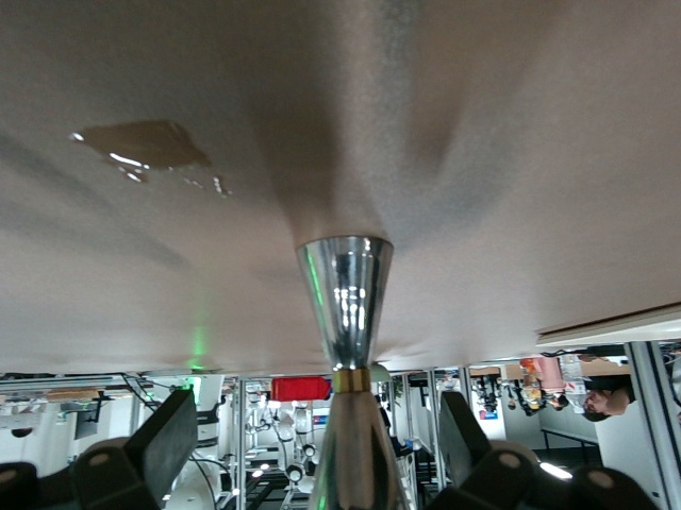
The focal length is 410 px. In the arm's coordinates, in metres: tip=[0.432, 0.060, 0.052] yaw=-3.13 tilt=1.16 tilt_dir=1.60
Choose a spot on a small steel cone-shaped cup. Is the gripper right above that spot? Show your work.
Small steel cone-shaped cup: at (344, 268)
Going straight down, the gripper lands at: (310, 260)
Offset right in the image ≈ 0.015 m
Offset up in the image ≈ 0.024 m
Image right, in the arm's axes = (cos(yaw), sin(yaw)) = (cos(-3.13), sin(-3.13)) = (-1.000, -0.012)
Image up, in the arm's axes = (-sin(yaw), cos(yaw)) = (0.012, -1.000)
Move = offset right × image right + offset up × image up = 0.015 × (-1.000, -0.012) + 0.024 × (0.012, -1.000) = (-0.015, -0.024) m
Goal = tip + move = (0.432, 0.060) + (-0.015, -0.024) = (0.417, 0.036) m
Distance to move = √((-0.015)² + (-0.024)²) = 0.028 m
Lined up (within 0.02 m)? 0.028 ≥ 0.02, so no
